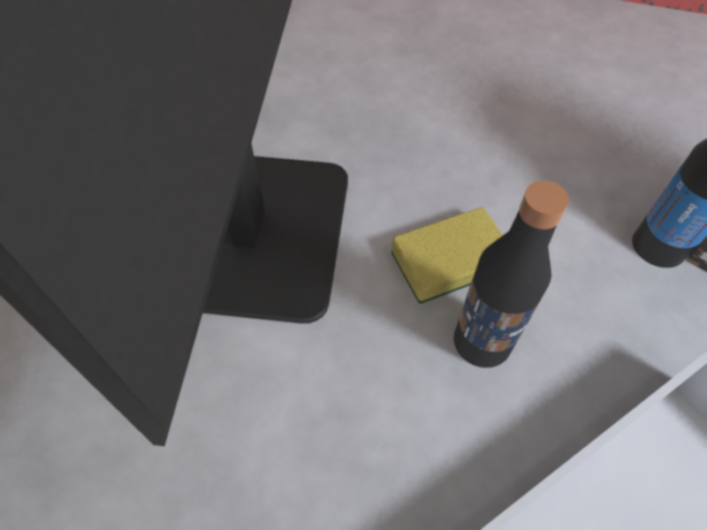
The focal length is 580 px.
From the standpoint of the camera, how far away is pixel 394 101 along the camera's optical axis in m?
0.789

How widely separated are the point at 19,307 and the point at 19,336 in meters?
0.427

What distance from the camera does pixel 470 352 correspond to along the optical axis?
56.5 cm

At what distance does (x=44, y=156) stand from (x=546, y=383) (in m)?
0.490

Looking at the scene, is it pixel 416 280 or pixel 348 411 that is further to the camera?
pixel 416 280

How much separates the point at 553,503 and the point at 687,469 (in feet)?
0.424

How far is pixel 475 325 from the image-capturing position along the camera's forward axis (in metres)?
0.525

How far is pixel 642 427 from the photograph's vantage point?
547 mm

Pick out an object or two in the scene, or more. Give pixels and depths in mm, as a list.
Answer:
- bottle (510, 279): 455 mm
- monitor (152, 188): 332 mm
- sponge (444, 253): 619 mm

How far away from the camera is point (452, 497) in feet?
1.690

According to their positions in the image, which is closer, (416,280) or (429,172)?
(416,280)

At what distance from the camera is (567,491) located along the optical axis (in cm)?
51.6

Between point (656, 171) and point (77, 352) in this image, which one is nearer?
point (77, 352)

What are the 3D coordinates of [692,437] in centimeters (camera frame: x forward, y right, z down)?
(54.2, 31.5, 16.0)

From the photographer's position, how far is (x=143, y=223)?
0.325 meters

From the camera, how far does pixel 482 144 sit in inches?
29.37

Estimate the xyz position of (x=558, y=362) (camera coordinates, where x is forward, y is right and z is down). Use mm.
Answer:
(585, 206, 98)

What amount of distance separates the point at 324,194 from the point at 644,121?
0.439 metres
